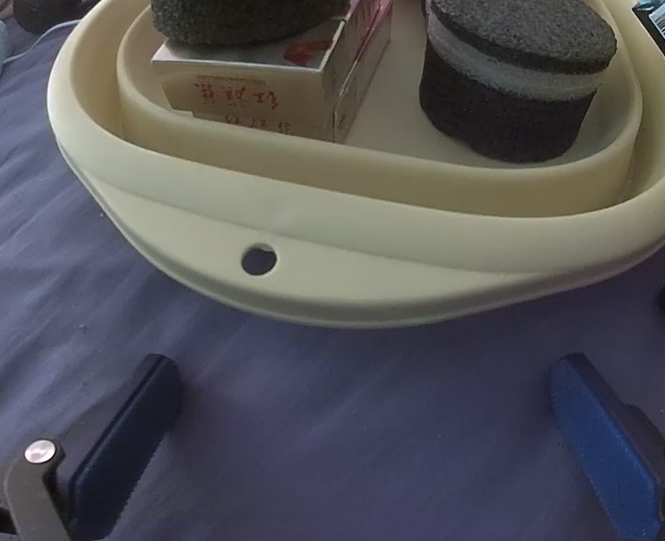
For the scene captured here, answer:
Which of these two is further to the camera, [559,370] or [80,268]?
[80,268]

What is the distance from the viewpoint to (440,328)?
13.4cm

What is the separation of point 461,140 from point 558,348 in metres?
0.08

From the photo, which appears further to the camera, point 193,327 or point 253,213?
point 193,327

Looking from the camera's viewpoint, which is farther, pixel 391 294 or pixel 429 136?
pixel 429 136

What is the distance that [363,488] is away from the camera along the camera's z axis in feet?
0.37

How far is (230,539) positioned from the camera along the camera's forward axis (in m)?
0.11

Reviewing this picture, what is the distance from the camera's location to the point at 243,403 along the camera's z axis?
12.6 cm

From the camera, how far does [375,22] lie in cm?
15.3

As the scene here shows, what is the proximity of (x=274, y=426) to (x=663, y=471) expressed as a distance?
0.10 metres

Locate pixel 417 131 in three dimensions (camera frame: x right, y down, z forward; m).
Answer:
(0.031, -0.050, 0.152)

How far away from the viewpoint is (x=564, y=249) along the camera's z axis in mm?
87

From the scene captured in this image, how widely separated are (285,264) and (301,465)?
2.45 inches

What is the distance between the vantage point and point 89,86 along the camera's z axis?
0.448 feet

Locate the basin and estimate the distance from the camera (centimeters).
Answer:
(368,279), 9.1 centimeters

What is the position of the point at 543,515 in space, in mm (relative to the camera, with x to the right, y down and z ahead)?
(59, 73, 103)

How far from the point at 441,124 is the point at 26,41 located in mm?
321

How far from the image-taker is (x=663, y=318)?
5.06 inches
